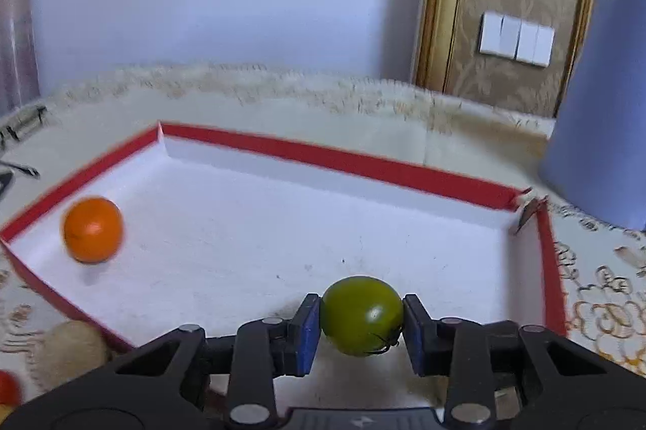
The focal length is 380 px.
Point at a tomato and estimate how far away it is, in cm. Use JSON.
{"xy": [361, 312], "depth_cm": 12.9}
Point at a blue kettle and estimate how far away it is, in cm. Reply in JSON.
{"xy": [627, 122], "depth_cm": 25.2}
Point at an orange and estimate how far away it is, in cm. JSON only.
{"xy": [92, 224], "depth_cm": 17.8}
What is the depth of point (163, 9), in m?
0.769
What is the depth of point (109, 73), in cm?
57.2
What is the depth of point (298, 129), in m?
0.385
